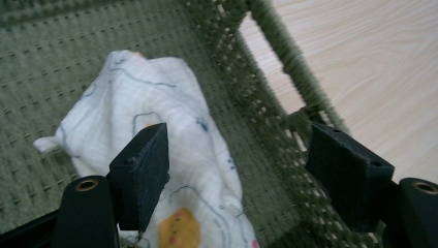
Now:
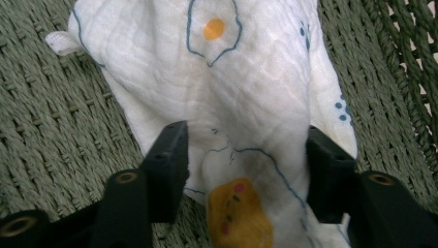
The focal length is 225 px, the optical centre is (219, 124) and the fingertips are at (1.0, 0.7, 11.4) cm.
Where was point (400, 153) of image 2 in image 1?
[272, 194]
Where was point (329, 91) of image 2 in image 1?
[223, 154]
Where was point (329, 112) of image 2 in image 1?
[224, 165]
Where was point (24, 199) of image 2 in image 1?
out of view
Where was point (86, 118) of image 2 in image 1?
[56, 193]
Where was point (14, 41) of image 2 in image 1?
[7, 144]
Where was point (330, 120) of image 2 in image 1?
[225, 170]
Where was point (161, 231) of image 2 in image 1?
out of view
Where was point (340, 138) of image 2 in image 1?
[231, 181]
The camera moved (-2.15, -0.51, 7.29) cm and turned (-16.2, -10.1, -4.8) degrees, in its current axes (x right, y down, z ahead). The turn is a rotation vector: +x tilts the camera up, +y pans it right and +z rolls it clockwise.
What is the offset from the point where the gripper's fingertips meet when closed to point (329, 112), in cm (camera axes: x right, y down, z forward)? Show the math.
Same point in image 1: (224, 165)
Lens distortion: small
With the camera's turn undone = (224, 165) rotated by (16.2, 10.1, 4.8) degrees = (263, 103)
Parallax in x = 263 - 329 = -66 px
Pixels from centre = 263 - 219 = 44 px
Depth = (focal length * move right - pixels from centre * move ahead) / parallax = (225 * (-2.15) - 44 * 7.29) / (-66) = (-483.75 - 320.76) / (-66) = -804.51 / (-66) = 12.2 cm
Right of the camera = (x - centre x) * depth / focal length = (329 - 219) * 12.2 / 225 = 6.0 cm
Down from the camera = (y - centre y) * depth / focal length = (112 - 124) * 12.2 / 225 = -0.7 cm
Offset = (right, down, depth) - fingertips = (6.0, -0.7, 12.2) - (1.0, 0.7, 11.4) = (5.0, -1.4, 0.8) cm
Would closing now pinch that exact spot? no
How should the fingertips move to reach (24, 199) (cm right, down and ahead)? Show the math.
Same point in image 1: out of view, so can't triangulate
Estimated depth ~ 13.0 cm
Right of the camera = (x - centre x) * depth / focal length = (24 - 219) * 13.0 / 225 = -11.3 cm
Down from the camera = (y - centre y) * depth / focal length = (199 - 124) * 13.0 / 225 = 4.3 cm
Offset = (right, down, depth) - fingertips = (-11.3, 4.3, 13.0) - (1.0, 0.7, 11.4) = (-12.3, 3.6, 1.6) cm
Would closing now pinch that exact spot? no
